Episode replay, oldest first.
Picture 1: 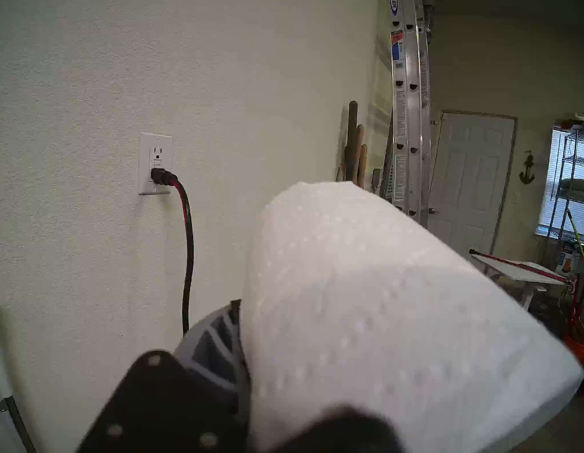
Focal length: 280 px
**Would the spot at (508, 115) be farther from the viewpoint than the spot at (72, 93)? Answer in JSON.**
{"estimate": true}

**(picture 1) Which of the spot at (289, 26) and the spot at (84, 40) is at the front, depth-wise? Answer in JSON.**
{"estimate": "spot at (84, 40)"}

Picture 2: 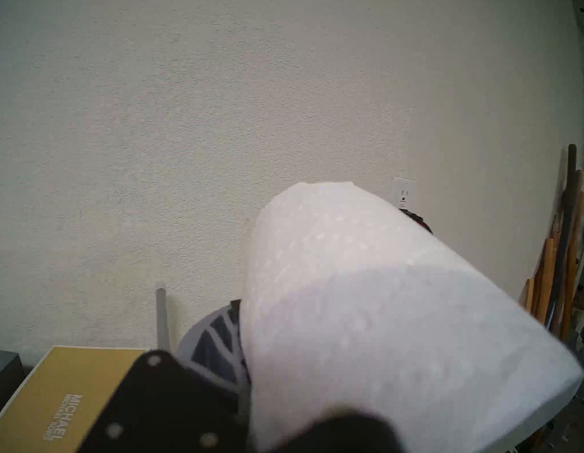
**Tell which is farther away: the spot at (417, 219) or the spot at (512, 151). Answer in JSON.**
{"estimate": "spot at (512, 151)"}

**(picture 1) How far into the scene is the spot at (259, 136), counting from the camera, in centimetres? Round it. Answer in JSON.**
{"estimate_cm": 75}

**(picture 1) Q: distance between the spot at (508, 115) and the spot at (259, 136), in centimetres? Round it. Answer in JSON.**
{"estimate_cm": 344}

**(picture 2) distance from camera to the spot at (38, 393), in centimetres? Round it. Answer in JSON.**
{"estimate_cm": 23}

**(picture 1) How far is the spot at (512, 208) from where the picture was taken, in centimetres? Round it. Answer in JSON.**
{"estimate_cm": 302}

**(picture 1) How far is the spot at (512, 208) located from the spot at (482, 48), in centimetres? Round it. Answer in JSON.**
{"estimate_cm": 185}

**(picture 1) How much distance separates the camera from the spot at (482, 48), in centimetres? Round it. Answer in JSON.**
{"estimate_cm": 282}

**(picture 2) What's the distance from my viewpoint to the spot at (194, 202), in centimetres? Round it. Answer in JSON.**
{"estimate_cm": 43}

